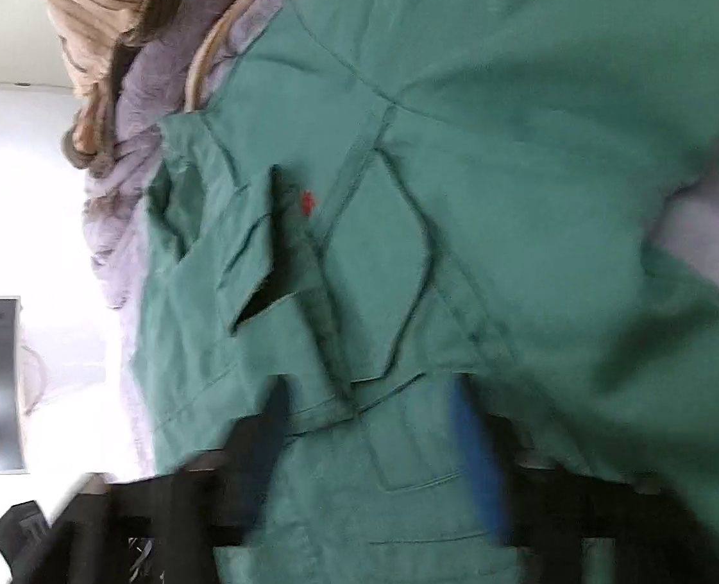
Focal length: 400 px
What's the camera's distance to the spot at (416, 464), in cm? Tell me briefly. The spot at (416, 464) lies at roughly 14.9 centimetres from the camera.
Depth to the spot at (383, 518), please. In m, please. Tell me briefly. Along the camera's viewing axis, the spot at (383, 518) is 0.161 metres out.
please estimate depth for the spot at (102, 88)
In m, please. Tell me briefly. The estimated depth of the spot at (102, 88) from the camera is 0.361 metres.
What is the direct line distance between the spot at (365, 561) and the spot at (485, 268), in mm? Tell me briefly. The distance separating the spot at (365, 561) and the spot at (485, 268) is roughly 159 millimetres.
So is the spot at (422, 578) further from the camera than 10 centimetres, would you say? Yes.
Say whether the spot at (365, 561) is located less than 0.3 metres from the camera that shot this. Yes.
